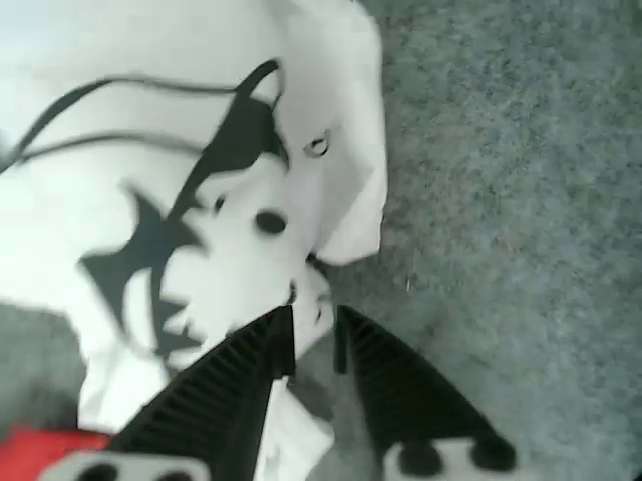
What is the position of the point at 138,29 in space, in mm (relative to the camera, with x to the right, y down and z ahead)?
(-70, -83, 177)

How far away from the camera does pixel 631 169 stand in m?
0.18

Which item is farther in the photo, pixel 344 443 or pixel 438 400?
pixel 344 443

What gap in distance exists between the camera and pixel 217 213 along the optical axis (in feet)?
0.59

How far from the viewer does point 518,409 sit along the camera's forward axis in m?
0.21

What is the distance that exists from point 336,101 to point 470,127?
56 millimetres

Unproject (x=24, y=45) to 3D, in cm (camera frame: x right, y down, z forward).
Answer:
(-11.9, -7.9, 18.3)

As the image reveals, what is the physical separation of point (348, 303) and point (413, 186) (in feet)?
0.19

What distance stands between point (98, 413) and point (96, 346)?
1.40 inches

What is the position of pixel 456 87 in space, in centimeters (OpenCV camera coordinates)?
(5.5, -6.1, 18.1)

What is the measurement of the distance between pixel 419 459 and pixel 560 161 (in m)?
0.15

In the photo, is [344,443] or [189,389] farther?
[344,443]

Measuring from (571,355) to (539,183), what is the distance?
0.08 m

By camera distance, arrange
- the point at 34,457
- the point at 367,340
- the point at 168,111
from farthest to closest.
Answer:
the point at 34,457 > the point at 168,111 > the point at 367,340

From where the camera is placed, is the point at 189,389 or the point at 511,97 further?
the point at 511,97

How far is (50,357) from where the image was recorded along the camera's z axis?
0.721 feet

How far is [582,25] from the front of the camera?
0.568 ft

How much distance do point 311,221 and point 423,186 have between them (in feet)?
0.16

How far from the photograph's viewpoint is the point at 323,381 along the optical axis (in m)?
0.21

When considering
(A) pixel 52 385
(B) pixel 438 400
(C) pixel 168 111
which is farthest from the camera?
(A) pixel 52 385

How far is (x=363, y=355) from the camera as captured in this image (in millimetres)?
108

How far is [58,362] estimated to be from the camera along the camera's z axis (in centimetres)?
22.0

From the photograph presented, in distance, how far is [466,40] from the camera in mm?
177
